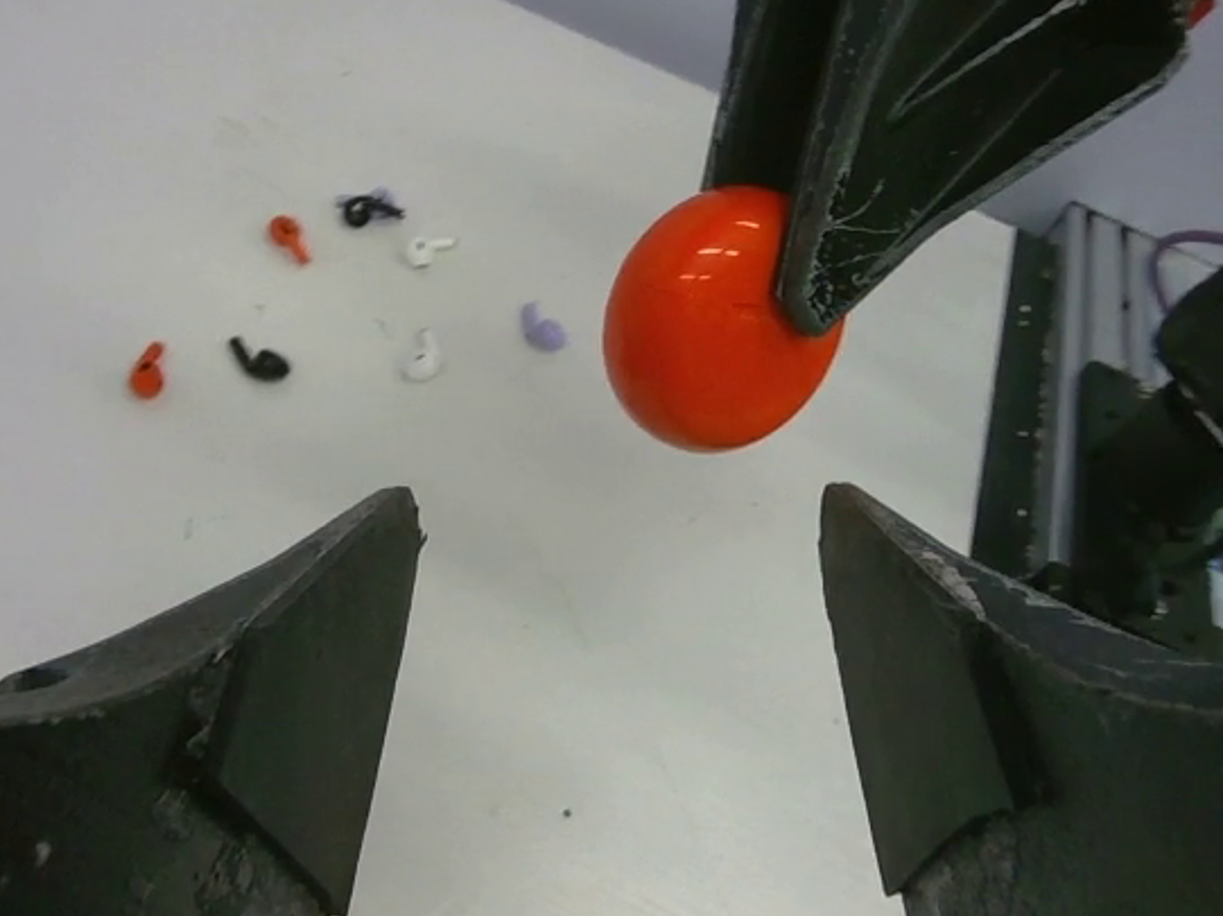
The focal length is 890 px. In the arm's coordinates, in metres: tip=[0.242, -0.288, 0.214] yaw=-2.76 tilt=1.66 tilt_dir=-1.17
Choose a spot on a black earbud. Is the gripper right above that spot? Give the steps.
Black earbud: at (265, 367)
Spot straight below the gripper: (484, 873)
Error right in the picture ~ -0.120 m
Error up in the picture ~ 0.195 m
Picture right, in the arm's axes = (cos(yaw), sin(yaw)) = (cos(-2.76), sin(-2.76)) = (-0.928, -0.372)
Picture up, in the arm's axes = (-sin(yaw), cos(yaw)) = (0.372, -0.928)
Move = error right * picture right + error up * picture up = -0.120 * (-0.928, -0.372) + 0.195 * (0.372, -0.928) = (0.184, -0.136) m
New position = tip + move = (0.242, -0.288) + (0.184, -0.136) = (0.426, -0.424) m
Distance to move = sqrt(0.184**2 + (-0.136)**2) = 0.229 m
Lined up (within 0.02 m)? 0.229 >= 0.02, so no
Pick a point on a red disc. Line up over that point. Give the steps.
Red disc: at (708, 367)
Spot straight below the gripper: (484, 873)
Error right in the picture ~ 0.011 m
Error up in the picture ~ 0.015 m
Picture right, in the arm's axes = (cos(yaw), sin(yaw)) = (cos(-2.76), sin(-2.76)) = (-0.928, -0.372)
Picture up, in the arm's axes = (-sin(yaw), cos(yaw)) = (0.372, -0.928)
Move = error right * picture right + error up * picture up = 0.011 * (-0.928, -0.372) + 0.015 * (0.372, -0.928) = (-0.005, -0.018) m
New position = tip + move = (0.242, -0.288) + (-0.005, -0.018) = (0.237, -0.306) m
Distance to move = sqrt((-0.005)**2 + (-0.018)**2) = 0.019 m
Already lined up (within 0.02 m)? 0.019 < 0.02, so yes
